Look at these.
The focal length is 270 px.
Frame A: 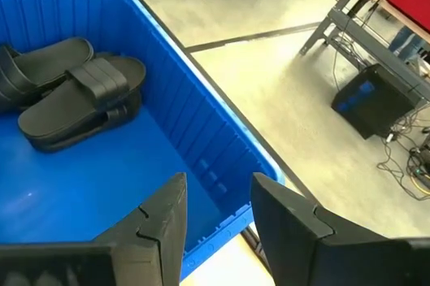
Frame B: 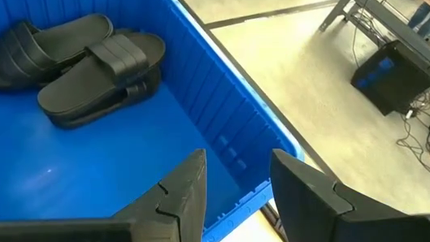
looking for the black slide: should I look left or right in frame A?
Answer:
Left.
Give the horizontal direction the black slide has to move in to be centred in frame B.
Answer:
Right.
